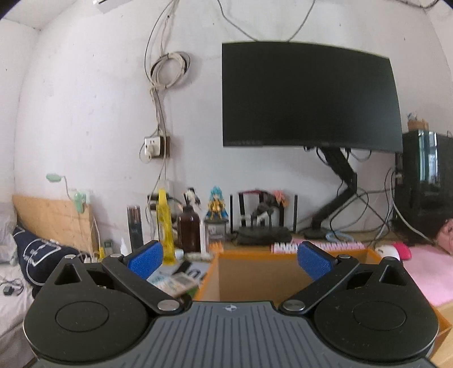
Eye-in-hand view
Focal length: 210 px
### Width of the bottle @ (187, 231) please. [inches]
To grasp the bottle @ (187, 231), the gripper must open about 2.6 inches.

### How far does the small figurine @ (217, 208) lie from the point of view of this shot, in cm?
Looking through the camera, the small figurine @ (217, 208) is about 62.0 centimetres away.

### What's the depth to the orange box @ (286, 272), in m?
In this image, the depth of the orange box @ (286, 272) is roughly 0.346 metres.

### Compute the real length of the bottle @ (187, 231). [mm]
Measured end to end, the bottle @ (187, 231) is approximately 150 millimetres.

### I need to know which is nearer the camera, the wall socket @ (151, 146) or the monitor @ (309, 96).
Of the wall socket @ (151, 146) and the monitor @ (309, 96), the shallower in depth is the monitor.

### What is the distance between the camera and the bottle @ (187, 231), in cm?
In this image, the depth of the bottle @ (187, 231) is roughly 60.2 centimetres.

